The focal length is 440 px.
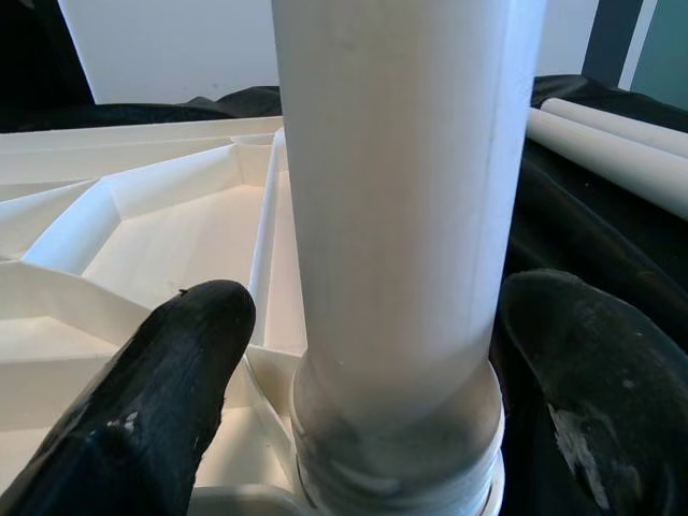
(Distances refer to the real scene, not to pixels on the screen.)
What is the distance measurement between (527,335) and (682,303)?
0.490ft

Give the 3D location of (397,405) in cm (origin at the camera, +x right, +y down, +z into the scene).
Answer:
(1.0, 2.9, 8.1)

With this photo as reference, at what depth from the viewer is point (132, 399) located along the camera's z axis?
0.196ft

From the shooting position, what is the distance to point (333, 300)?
0.075 meters

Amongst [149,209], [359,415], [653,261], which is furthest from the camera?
[149,209]

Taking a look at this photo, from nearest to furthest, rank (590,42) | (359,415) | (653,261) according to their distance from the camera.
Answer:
(359,415), (653,261), (590,42)

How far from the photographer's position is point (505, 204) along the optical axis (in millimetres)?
69

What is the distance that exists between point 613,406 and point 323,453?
0.055 metres

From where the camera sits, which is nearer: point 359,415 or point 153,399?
point 153,399

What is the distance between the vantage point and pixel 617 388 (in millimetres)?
64

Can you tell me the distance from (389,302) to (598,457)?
0.040m

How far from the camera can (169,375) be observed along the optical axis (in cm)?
6.5

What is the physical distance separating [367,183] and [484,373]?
49 mm

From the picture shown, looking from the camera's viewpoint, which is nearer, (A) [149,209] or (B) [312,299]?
(B) [312,299]

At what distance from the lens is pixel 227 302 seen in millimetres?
87

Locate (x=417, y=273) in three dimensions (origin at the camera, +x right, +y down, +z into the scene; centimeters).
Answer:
(1.1, 0.3, 6.7)

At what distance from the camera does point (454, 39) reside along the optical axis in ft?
0.173

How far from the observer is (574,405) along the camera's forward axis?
7.1cm

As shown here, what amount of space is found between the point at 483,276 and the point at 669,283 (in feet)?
0.573

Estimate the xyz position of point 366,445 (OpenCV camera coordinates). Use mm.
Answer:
(4, 38, 85)

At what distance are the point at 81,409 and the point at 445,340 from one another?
0.056 meters

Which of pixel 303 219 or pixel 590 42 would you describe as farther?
pixel 590 42

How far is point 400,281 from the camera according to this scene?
68 millimetres
